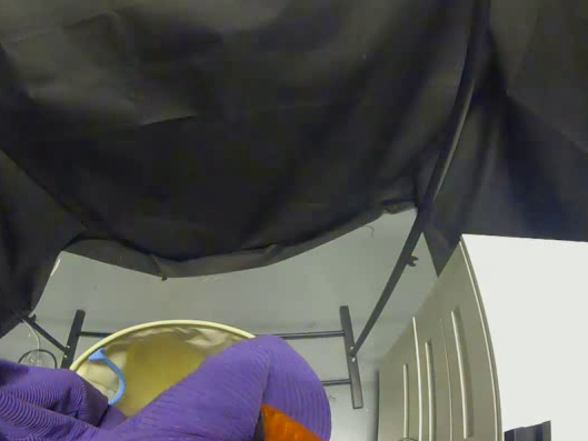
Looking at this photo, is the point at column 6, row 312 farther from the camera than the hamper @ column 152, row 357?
yes
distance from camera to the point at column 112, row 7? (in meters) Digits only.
0.647
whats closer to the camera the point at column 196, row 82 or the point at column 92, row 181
point at column 196, row 82
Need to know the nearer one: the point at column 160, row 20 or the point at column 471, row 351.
point at column 471, row 351
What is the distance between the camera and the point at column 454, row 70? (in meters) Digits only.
0.908
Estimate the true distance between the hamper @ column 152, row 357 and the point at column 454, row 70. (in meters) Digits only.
1.119
